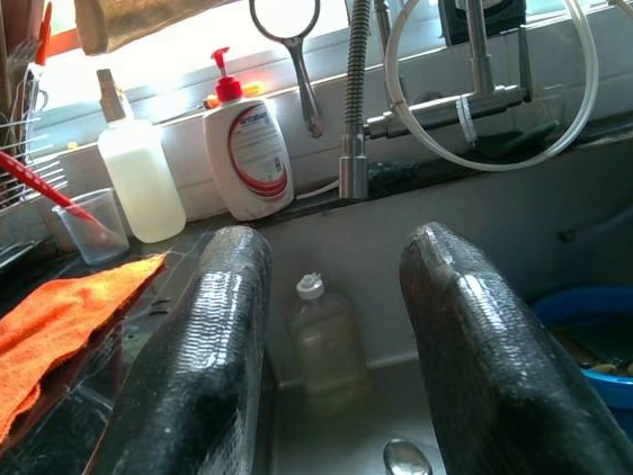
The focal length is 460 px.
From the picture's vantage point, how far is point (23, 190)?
1.542 feet

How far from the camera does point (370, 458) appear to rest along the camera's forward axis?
1.511 ft

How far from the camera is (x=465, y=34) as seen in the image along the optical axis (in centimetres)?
52.4

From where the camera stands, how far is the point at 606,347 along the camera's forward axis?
482 mm

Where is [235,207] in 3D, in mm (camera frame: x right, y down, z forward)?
(-94, -35, 520)

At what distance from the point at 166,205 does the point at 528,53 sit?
465mm

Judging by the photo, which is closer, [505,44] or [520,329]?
[520,329]

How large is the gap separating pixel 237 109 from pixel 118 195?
18.2 centimetres

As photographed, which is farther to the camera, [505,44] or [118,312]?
[505,44]

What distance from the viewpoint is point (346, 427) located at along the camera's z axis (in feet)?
1.658

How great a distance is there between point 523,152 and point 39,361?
49.3cm

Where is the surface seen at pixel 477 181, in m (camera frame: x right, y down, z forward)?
(0.181, -0.063, 0.504)

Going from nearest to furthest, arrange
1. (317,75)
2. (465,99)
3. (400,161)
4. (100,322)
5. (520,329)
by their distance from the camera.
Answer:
(520,329), (100,322), (465,99), (400,161), (317,75)

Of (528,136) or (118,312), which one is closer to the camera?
(118,312)

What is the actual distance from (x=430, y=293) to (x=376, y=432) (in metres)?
0.457

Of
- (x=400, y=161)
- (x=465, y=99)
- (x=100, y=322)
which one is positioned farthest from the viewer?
(x=400, y=161)

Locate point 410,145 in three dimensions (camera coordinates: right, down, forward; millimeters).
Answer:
(110, -108, 520)

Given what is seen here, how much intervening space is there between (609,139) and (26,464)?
0.585 metres

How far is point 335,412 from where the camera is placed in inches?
20.71

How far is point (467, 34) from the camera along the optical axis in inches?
20.62

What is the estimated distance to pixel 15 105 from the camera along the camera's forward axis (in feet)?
1.546

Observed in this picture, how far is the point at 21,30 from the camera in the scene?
45.7 cm

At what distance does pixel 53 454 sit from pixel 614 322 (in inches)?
21.66
